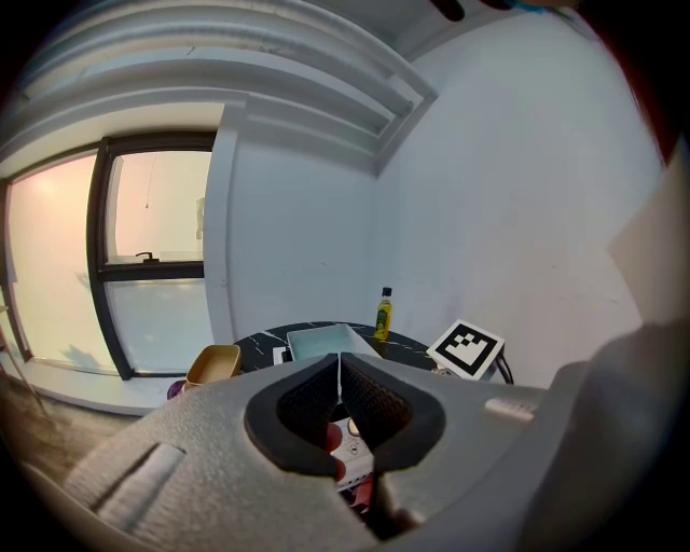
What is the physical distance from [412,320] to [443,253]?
421mm

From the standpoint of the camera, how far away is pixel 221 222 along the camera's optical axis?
644mm

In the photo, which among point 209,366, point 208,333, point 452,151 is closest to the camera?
point 209,366

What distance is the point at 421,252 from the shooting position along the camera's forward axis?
84.6 cm

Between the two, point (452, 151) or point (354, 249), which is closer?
point (452, 151)

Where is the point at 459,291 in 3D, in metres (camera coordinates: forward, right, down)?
(0.673, 0.543, 0.081)

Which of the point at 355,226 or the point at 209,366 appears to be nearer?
the point at 209,366

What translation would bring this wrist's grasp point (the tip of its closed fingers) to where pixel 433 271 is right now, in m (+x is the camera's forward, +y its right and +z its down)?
(0.675, 0.457, -0.070)

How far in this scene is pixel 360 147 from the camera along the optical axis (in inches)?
38.65

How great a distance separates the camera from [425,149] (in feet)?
2.464

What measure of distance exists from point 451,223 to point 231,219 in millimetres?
1078

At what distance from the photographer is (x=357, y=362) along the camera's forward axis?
8.6 centimetres

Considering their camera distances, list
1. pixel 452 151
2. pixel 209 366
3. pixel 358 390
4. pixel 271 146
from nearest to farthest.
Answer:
pixel 358 390 → pixel 209 366 → pixel 452 151 → pixel 271 146

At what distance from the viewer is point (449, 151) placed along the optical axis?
64.0 centimetres

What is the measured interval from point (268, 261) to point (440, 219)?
92.1 cm

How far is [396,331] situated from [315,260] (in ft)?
2.251

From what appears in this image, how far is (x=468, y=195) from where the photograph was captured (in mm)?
606

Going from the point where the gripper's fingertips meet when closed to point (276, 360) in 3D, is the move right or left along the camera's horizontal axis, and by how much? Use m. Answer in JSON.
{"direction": "left", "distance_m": 0.171}

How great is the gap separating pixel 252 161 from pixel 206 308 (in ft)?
3.112

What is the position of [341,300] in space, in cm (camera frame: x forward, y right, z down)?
(110.3, -2.3, 17.8)

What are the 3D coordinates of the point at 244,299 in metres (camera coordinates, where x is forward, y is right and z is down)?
(0.783, -0.534, 0.132)

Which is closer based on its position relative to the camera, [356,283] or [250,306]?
[250,306]

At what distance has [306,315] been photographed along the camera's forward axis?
988 mm

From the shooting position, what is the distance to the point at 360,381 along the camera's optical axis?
75 mm

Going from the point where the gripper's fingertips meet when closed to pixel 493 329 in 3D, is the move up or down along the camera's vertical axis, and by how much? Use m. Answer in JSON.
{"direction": "down", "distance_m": 0.182}

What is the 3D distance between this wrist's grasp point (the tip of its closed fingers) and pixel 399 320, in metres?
0.965

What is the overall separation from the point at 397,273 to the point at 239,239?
910 millimetres
